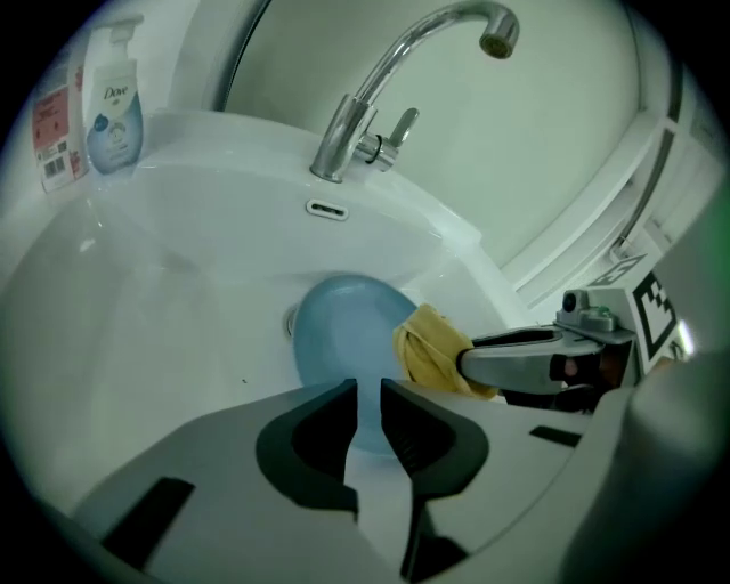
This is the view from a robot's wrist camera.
How far away from the viewer does point (445, 159) sit? No need to be exact. Say it as you would aloud.
Four hundred two millimetres

does the camera sit more than 85 millimetres from point (266, 372)
Yes

How far does the camera sit from point (449, 167)? No need to be exact. Say it as you would aloud.
Four hundred twenty-five millimetres

Estimate how far point (367, 204) lies from point (266, 372) in the physical scene. No need to be exact. Say it as you would aloud.
Two hundred forty-five millimetres

Let me know the depth of point (265, 308). No need to be exact. Say it as you would aloud.
Two hundred six millimetres

Answer this for the image: point (471, 197) closer to the camera than point (367, 204)?
No

Estimate depth: point (438, 140). No need to be exact. Say it as you would aloud.
Three hundred fifty-four millimetres

